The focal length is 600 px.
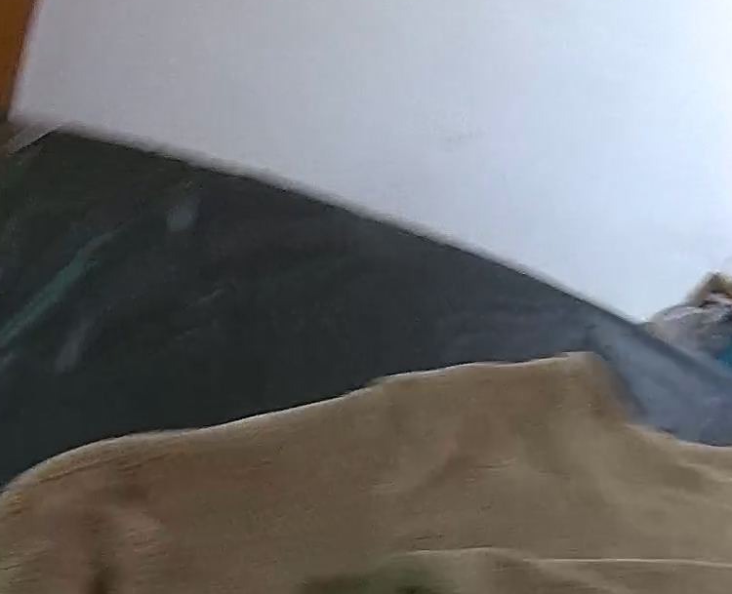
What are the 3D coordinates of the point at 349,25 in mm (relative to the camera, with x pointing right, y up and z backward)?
(-62, 626, -1277)

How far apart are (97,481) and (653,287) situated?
175.3 cm

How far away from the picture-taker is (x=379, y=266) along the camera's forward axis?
16.68 inches

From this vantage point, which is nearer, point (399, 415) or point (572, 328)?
point (399, 415)

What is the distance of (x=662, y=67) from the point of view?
1318 millimetres

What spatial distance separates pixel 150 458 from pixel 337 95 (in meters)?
1.295

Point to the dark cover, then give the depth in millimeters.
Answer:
[102, 331], 274 millimeters

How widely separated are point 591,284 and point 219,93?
113.6 centimetres

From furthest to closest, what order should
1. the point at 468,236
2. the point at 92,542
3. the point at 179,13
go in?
the point at 468,236 → the point at 179,13 → the point at 92,542

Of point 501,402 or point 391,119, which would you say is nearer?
point 501,402

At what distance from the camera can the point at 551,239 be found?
157.7 centimetres

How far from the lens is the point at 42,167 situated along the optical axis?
396 millimetres

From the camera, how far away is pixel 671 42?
1.280 m

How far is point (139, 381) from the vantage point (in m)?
0.255

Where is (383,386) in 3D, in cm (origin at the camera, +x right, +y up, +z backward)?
(0.7, -3.9, -25.9)

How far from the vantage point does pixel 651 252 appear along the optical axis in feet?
5.216

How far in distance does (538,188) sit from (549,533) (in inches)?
54.02

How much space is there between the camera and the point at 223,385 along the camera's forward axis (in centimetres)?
27.2
